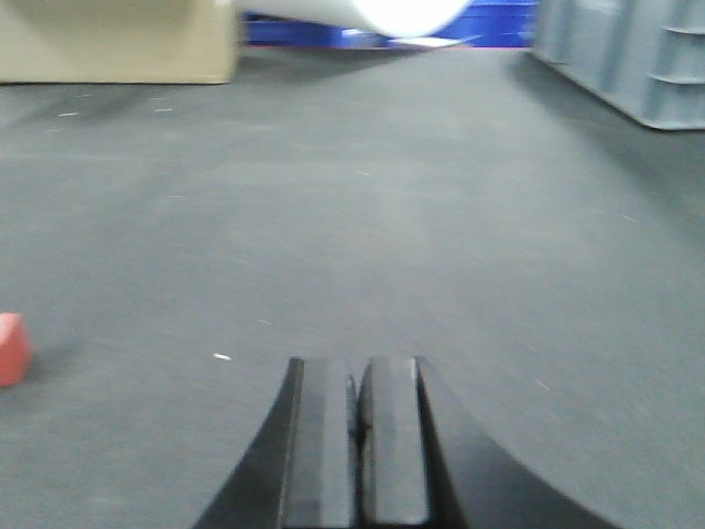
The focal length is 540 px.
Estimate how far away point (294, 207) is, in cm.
57.8
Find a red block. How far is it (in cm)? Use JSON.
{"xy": [12, 348], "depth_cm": 36.0}
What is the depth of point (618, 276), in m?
0.46
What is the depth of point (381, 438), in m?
0.09
